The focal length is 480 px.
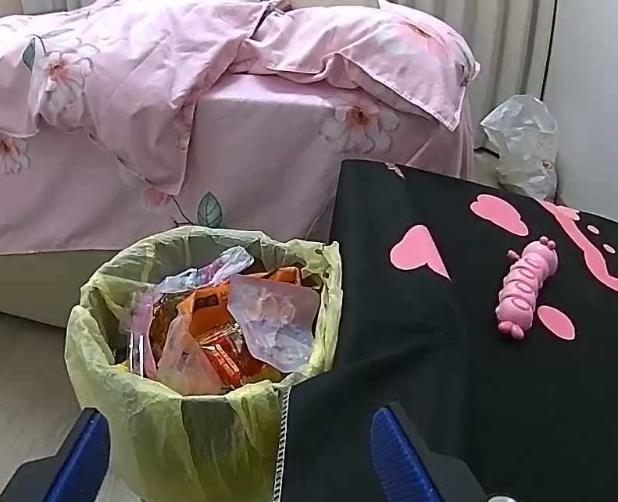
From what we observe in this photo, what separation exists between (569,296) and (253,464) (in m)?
0.339

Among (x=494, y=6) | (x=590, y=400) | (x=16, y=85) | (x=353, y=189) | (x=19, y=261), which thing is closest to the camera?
(x=590, y=400)

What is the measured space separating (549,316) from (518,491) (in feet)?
0.645

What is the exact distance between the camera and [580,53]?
5.612ft

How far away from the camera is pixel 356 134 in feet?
2.121

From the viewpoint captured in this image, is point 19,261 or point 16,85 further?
point 19,261

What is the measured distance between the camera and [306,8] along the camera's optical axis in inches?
27.12

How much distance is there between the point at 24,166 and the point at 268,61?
467mm

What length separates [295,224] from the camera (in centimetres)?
72.7

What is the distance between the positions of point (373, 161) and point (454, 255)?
8.34 inches

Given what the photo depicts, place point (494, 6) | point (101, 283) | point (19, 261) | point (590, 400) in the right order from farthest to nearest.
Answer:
1. point (494, 6)
2. point (19, 261)
3. point (101, 283)
4. point (590, 400)

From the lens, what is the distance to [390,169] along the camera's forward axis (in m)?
0.587

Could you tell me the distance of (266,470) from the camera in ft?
0.987

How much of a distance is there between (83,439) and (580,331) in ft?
1.360

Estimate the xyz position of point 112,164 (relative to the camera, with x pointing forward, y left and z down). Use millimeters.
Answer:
(716, 309, -145)

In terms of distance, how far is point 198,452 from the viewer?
0.290 meters

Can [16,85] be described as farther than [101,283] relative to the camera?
Yes

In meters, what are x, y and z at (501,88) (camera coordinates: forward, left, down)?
(2.220, -1.001, -0.835)

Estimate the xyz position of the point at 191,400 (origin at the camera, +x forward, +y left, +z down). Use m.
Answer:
(0.283, 0.073, 0.093)

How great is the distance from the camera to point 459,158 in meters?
0.667

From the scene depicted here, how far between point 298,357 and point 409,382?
0.088 meters

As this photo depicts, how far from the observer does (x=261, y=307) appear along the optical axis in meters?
0.359

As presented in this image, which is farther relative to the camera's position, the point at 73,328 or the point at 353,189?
the point at 353,189
